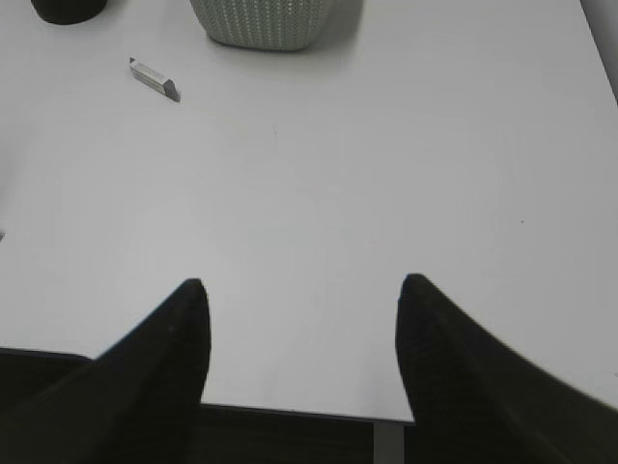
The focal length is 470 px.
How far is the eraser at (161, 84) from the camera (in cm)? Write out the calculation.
True size ≈ 5.6 cm
Opposite edges: (129, 64), (180, 96)
Apparent size = √((180 − 129)² + (96 − 64)²) = 60 px
Depth = focal length × true size ÷ apparent size = 470 × 5.6 ÷ 60 = 43.9 cm
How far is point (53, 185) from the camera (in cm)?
39.4
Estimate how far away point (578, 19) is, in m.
0.510
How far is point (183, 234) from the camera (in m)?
0.371
